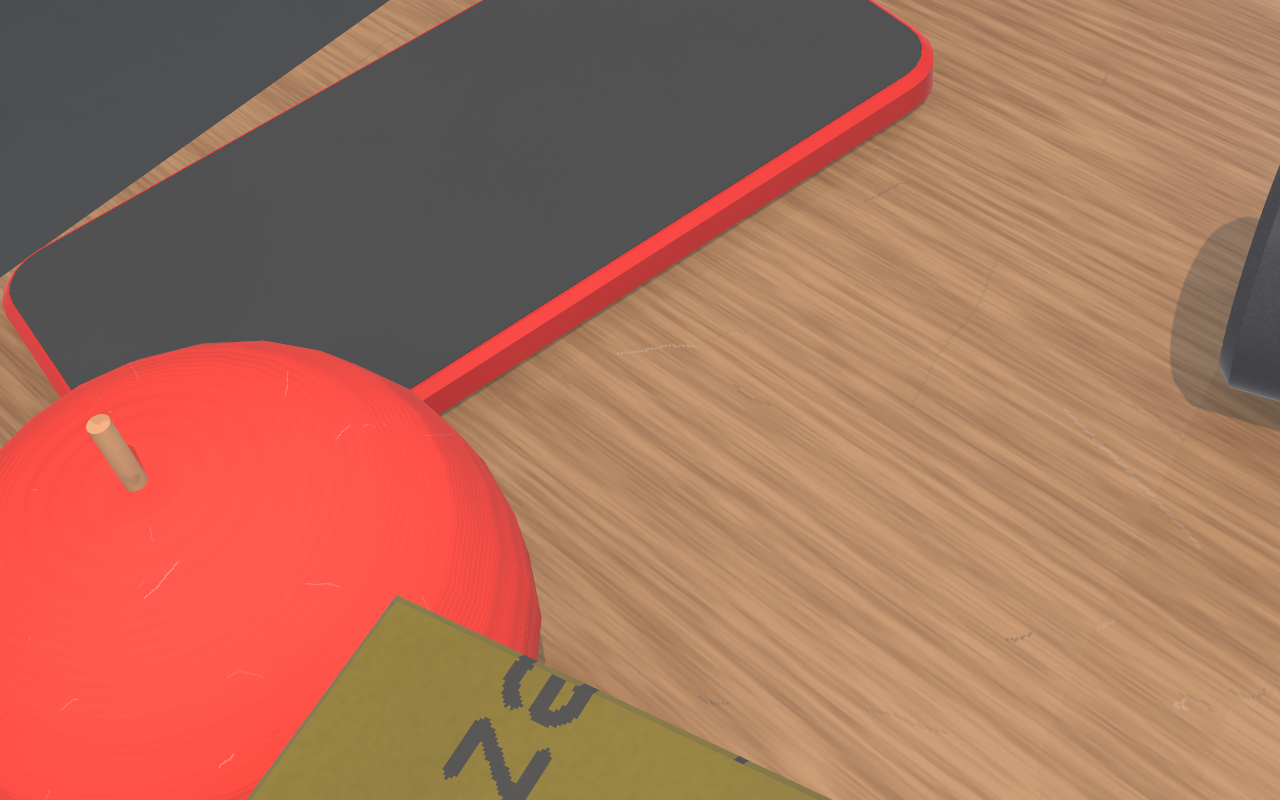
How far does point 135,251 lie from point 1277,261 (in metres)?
0.182

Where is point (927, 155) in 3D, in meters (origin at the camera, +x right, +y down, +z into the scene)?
(0.049, -0.042, 0.280)

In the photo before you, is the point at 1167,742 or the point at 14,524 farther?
the point at 1167,742

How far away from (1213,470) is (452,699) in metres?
0.139

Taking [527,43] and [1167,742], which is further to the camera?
[527,43]

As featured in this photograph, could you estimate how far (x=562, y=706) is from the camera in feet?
0.440

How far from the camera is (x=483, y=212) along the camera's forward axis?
0.274 meters

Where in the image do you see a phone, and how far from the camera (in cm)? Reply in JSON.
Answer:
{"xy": [475, 187], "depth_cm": 27.8}

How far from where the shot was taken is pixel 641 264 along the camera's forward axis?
10.44 inches

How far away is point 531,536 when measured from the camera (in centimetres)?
24.2

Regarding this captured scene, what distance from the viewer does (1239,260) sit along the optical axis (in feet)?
0.841

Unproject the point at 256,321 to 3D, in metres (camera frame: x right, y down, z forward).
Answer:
(-0.062, -0.013, 0.266)

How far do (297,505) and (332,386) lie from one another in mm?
19

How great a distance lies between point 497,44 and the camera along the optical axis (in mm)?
300

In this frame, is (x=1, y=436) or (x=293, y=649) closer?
(x=293, y=649)

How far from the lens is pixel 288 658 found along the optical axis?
0.165 meters

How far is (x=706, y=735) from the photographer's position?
0.219 m

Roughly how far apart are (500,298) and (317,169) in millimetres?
48
